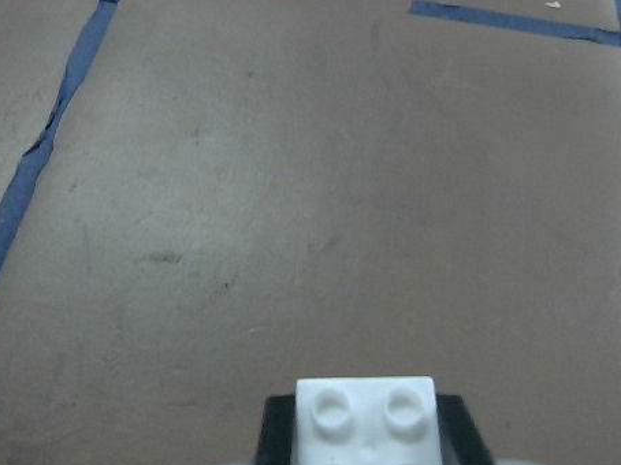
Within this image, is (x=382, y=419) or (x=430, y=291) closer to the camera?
(x=382, y=419)

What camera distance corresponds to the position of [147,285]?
215mm

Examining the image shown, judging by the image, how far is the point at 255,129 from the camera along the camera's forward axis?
0.250m

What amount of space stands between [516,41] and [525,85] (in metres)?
0.027

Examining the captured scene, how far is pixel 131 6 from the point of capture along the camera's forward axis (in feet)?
0.916

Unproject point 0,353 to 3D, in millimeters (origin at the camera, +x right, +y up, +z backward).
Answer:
(-97, -38, -202)

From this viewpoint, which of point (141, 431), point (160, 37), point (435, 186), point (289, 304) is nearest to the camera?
point (141, 431)

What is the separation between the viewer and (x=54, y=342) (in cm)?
20.4

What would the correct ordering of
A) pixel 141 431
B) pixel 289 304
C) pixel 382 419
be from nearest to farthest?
1. pixel 382 419
2. pixel 141 431
3. pixel 289 304

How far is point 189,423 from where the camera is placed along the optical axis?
19.5 centimetres

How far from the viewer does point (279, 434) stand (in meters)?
0.139

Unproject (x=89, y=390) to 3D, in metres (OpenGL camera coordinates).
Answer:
(-0.068, -0.048, -0.198)

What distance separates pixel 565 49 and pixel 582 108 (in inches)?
1.37

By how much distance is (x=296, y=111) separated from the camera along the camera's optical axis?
255mm

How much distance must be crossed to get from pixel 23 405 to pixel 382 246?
12.6 cm

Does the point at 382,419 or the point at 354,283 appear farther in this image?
the point at 354,283

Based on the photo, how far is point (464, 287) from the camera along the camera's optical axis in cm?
22.2

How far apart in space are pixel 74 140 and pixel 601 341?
20.4 cm

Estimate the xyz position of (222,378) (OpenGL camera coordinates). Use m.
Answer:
(-0.028, -0.046, -0.202)

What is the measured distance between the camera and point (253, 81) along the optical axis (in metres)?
0.262

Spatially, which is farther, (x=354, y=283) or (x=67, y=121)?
(x=67, y=121)

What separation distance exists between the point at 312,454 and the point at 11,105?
0.190 meters

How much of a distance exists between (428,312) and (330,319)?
0.034 metres
